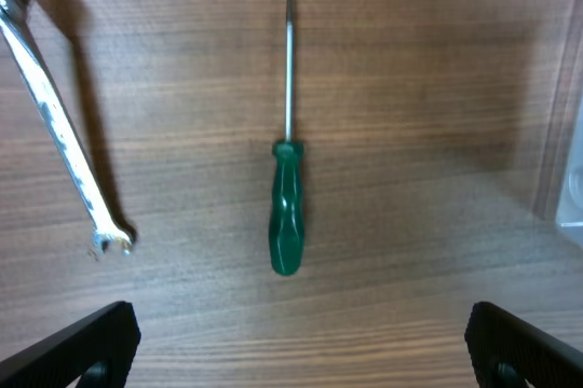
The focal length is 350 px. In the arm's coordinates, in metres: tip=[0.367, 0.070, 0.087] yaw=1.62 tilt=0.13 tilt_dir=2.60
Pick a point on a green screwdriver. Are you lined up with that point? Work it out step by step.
Green screwdriver: pixel (286, 221)
Where the gripper would land: (291, 206)
Offset right in the picture ≈ -0.002 m
Offset up in the picture ≈ -0.008 m
Picture right, in the arm's axes = (cos(yaw), sin(yaw)) = (cos(1.62), sin(1.62)) = (-0.049, 0.999)
Picture up, in the arm's axes = (-sin(yaw), cos(yaw)) = (-0.999, -0.049)
Move = offset right × picture right + offset up × picture up = -0.002 × (-0.049, 0.999) + (-0.008) × (-0.999, -0.049) = (0.008, -0.002) m
Target = tip + move = (0.367, 0.070) + (0.008, -0.002) = (0.375, 0.068) m
Distance to move = √(0.008² + (-0.002)²) = 0.008 m
Lined up (within 0.02 m)? 0.008 < 0.02, so yes
